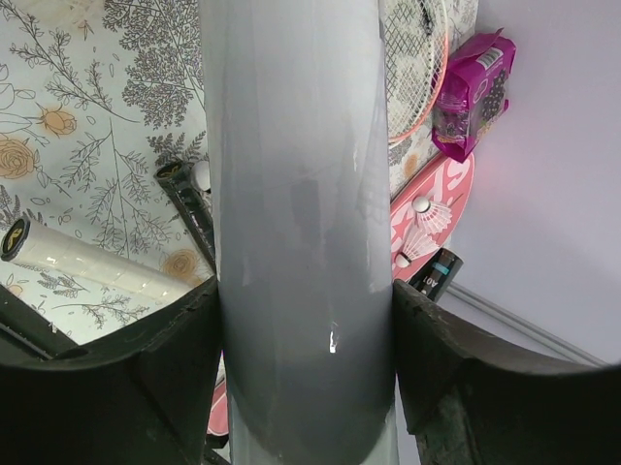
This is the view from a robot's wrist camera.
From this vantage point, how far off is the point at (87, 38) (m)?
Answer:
Around 0.252 m.
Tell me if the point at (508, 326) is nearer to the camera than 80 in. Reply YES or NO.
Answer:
YES.
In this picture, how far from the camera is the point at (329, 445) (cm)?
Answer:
Around 11.4 cm.
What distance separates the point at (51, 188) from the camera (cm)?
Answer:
Around 27.5 cm.
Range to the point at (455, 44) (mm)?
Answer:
Around 584 mm.
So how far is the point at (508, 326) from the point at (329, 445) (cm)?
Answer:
Around 104.0 cm.
